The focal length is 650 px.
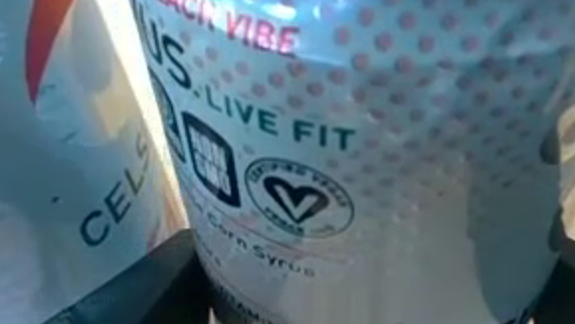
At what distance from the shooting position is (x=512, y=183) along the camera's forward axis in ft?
0.21

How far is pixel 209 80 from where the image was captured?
6.1 centimetres

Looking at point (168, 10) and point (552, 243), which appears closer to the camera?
point (168, 10)

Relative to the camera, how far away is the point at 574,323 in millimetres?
88

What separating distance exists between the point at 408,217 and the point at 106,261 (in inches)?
2.83

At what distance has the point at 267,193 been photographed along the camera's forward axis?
0.07 m

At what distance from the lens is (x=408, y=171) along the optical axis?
0.06 metres

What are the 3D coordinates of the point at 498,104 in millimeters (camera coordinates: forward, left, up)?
(57, -19, 5)

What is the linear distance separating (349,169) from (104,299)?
0.121 ft

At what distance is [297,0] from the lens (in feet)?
0.17

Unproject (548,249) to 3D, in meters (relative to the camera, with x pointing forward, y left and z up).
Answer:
(0.080, -0.033, -0.011)

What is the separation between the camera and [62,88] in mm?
98

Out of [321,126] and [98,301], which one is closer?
[321,126]

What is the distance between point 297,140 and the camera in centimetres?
6.1

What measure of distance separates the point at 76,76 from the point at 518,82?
0.07 m

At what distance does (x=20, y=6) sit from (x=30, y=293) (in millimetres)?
52

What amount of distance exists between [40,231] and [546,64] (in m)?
0.08

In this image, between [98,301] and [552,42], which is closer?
[552,42]

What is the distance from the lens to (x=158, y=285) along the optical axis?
0.273 ft

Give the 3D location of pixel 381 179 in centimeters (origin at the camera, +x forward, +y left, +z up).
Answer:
(6.2, -0.9, -0.2)

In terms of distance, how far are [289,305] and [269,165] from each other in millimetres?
24
